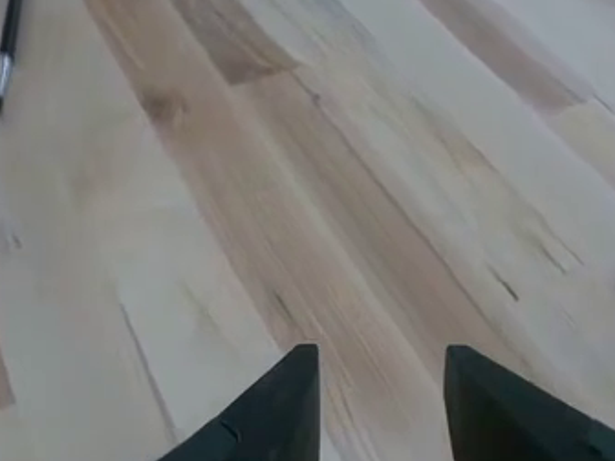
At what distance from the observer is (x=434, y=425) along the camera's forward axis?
0.653ft

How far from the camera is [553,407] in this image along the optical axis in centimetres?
7.7

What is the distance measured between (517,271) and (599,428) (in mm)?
177

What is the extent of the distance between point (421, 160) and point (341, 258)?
0.069 meters

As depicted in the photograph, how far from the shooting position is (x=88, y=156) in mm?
265

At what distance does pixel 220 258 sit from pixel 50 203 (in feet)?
0.248

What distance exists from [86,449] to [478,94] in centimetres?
24.2

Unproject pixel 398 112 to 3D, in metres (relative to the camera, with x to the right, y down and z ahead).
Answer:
(0.045, -0.058, 0.294)

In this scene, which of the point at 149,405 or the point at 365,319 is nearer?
the point at 149,405

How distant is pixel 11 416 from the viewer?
194 mm

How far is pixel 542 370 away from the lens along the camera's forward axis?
214mm

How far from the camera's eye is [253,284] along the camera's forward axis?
23.0cm

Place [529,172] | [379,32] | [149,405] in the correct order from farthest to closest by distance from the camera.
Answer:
[379,32] > [529,172] > [149,405]

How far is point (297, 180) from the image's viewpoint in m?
0.264

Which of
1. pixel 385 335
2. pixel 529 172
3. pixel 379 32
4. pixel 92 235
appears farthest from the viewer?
pixel 379 32

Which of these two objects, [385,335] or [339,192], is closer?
[385,335]

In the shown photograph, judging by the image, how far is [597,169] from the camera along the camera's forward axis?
27.8 centimetres

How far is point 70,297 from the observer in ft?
0.729

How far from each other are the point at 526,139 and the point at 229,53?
0.511 feet

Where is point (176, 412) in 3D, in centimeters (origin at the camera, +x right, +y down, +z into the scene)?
(-4.4, 6.1, 19.8)

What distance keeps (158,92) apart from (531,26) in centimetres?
21.5

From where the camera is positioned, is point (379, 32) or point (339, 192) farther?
point (379, 32)

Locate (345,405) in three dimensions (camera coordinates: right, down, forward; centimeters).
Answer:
(1.3, 6.0, 20.2)
